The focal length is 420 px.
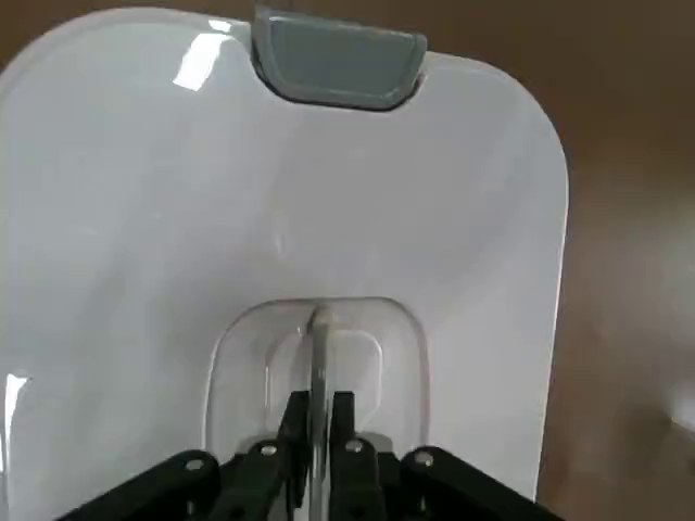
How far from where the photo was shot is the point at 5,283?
5.22 inches

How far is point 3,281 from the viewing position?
132 mm

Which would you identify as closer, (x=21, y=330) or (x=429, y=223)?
(x=21, y=330)

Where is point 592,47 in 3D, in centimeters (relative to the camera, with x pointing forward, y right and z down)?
(36.0, 21.0, -18.6)

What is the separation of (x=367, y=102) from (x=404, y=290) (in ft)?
0.255

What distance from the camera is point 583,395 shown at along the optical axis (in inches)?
16.59

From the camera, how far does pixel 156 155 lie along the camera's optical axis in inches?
5.63

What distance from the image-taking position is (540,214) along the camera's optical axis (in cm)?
19.5

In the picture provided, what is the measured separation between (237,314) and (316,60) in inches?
3.90

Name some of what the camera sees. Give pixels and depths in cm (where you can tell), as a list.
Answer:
- thin clear plastic handle [318, 358]
- grey clip [338, 60]: 15.3 cm

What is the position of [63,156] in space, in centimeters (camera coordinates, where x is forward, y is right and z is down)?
(13.4, -9.1, -3.4)

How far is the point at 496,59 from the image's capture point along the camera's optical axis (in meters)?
0.335

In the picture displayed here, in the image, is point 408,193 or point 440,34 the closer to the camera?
point 408,193

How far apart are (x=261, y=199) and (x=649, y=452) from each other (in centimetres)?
53.7

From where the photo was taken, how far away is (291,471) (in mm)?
115

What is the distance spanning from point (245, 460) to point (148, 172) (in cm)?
9.9

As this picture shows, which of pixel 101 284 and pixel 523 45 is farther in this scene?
pixel 523 45

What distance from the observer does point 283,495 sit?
0.105 meters
